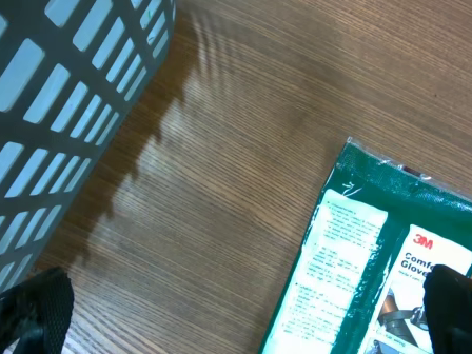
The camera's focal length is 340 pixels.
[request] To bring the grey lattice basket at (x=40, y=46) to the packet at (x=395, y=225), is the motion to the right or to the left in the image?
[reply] Right.
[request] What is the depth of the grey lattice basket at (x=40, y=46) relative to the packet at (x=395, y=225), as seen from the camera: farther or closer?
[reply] Closer.
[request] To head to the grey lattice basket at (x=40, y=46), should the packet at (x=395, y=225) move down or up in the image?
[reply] Up.
